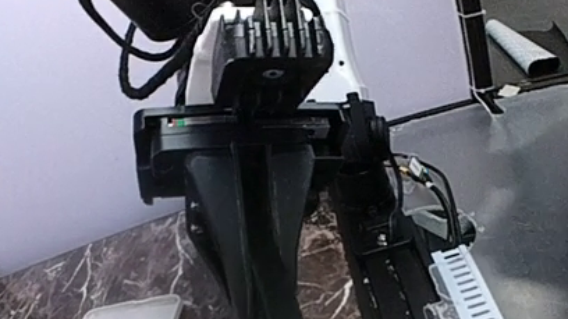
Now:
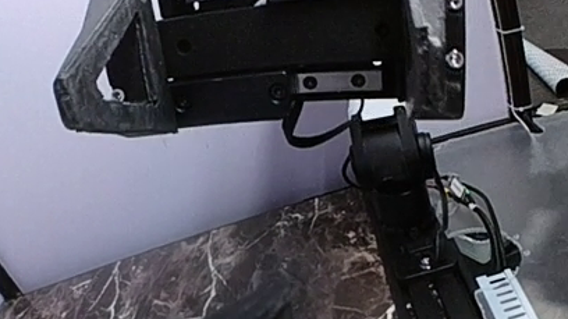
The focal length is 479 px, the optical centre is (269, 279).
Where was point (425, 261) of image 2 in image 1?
[382, 237]
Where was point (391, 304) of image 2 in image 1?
[349, 279]
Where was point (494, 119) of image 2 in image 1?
[456, 100]
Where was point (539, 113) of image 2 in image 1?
[501, 94]
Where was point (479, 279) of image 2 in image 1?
[434, 254]
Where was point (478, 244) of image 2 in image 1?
[438, 220]
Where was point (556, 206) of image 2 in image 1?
[513, 185]
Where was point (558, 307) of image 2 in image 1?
[510, 280]
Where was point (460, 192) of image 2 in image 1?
[418, 171]
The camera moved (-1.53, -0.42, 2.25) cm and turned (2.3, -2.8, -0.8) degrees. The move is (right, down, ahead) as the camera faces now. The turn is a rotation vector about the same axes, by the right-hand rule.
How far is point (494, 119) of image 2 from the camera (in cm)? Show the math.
In image 1: (456, 100)
Lens distortion: too large to triangulate
Depth ≈ 68.8 cm
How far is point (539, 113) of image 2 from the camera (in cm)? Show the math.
In image 1: (501, 94)
Lens distortion: too large to triangulate
Depth ≈ 66.3 cm
